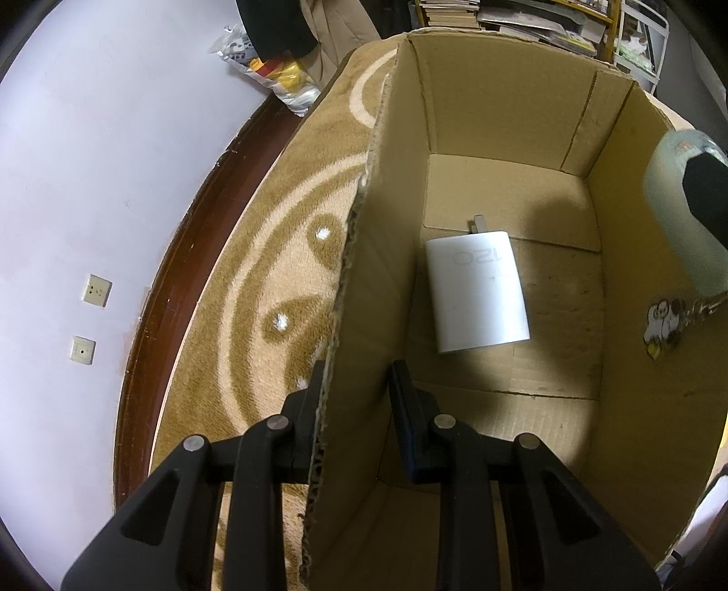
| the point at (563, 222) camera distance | 15 centimetres |
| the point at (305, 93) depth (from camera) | 81 centimetres |
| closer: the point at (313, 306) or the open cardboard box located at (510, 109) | the open cardboard box located at (510, 109) |
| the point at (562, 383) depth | 13 centimetres |
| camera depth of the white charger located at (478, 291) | 14 centimetres |
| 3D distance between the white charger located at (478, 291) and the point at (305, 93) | 104 centimetres |
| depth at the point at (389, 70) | 27 centimetres |
